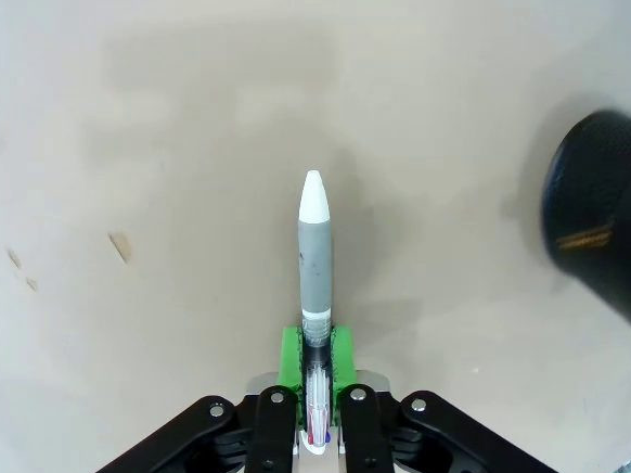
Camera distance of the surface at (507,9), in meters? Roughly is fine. Depth: 0.11 m.
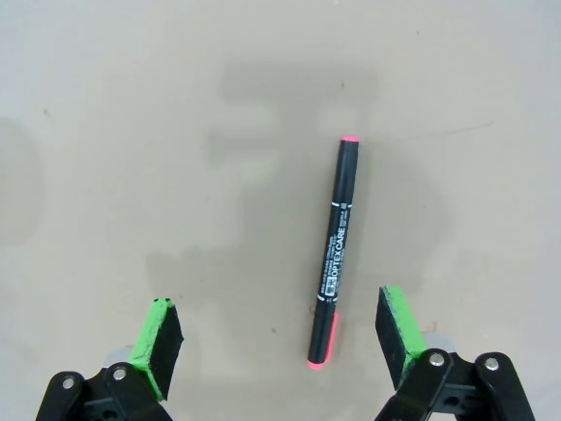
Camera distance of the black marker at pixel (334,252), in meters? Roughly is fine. Depth: 0.18 m.
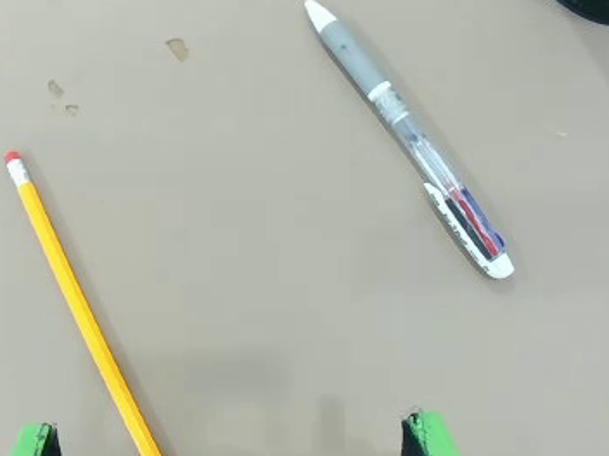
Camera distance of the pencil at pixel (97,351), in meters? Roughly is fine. Depth: 0.24 m.
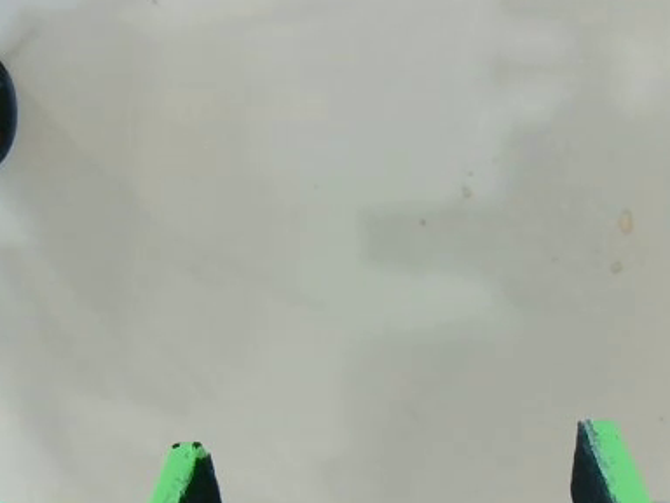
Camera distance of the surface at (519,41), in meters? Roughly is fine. Depth: 0.27 m.
